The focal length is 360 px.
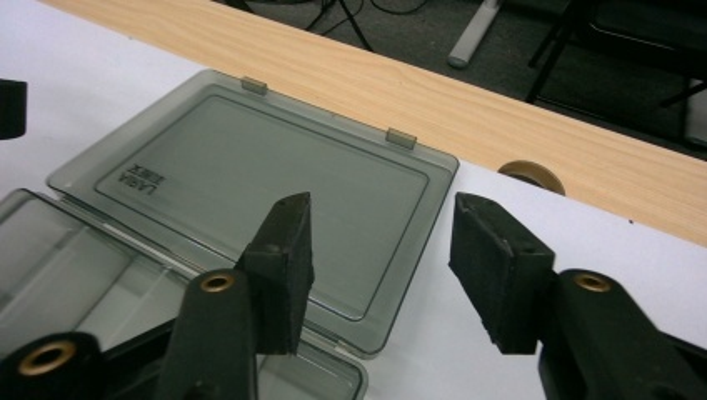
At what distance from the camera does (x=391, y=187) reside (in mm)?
224

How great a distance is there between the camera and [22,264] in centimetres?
19.2

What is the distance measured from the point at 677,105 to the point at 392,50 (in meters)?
0.968

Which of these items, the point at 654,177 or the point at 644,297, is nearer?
the point at 644,297

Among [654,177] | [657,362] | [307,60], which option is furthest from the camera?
[307,60]

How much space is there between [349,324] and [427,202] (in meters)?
0.088

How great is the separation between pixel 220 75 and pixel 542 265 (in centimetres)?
26.9

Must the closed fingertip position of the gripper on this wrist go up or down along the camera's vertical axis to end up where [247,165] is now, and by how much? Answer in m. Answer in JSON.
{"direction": "up", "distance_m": 0.028}

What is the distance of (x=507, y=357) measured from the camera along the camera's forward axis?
0.180 metres

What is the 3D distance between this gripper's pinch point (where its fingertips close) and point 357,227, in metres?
0.098

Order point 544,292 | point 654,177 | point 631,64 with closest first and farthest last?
point 544,292 → point 654,177 → point 631,64

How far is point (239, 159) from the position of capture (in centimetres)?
23.6

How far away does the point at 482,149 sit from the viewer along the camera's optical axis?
278 mm

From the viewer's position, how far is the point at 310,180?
0.750 feet

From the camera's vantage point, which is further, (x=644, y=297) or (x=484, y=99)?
(x=484, y=99)

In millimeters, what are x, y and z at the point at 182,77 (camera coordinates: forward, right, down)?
(287, -135, -97)

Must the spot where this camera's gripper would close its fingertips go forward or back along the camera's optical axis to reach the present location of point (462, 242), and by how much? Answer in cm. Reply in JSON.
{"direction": "back", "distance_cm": 1.8}

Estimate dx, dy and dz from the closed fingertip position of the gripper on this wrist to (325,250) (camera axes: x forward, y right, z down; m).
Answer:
(0.090, -0.024, 0.022)

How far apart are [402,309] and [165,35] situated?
1.103 ft

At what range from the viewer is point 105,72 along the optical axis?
28.9cm

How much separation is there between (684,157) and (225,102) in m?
0.347

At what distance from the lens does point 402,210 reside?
0.214 meters

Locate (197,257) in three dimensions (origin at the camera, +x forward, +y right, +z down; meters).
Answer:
(0.189, -0.081, 0.031)

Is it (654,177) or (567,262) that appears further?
(654,177)

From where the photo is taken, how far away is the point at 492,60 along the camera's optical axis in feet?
4.236

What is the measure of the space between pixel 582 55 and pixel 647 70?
0.223m

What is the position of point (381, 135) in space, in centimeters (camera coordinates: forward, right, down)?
(24.5, 1.9, -4.3)
